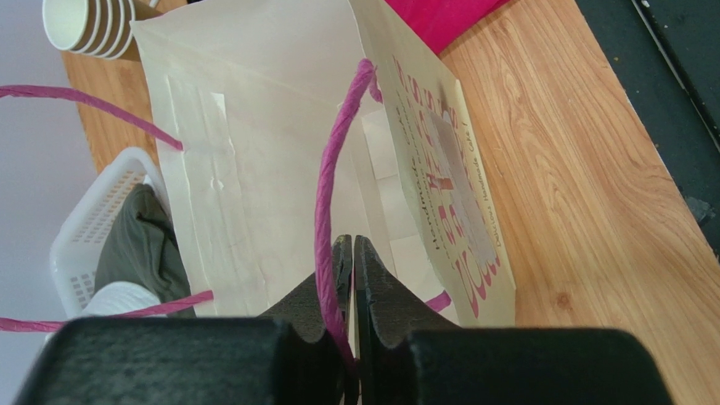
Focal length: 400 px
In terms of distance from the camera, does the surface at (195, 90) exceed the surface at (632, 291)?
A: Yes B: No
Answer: B: No
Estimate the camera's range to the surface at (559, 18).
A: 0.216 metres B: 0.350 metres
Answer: B: 0.350 metres
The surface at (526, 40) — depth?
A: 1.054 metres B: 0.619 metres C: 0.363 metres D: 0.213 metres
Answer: C: 0.363 metres
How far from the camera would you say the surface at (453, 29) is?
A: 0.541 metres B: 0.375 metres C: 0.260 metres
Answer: B: 0.375 metres
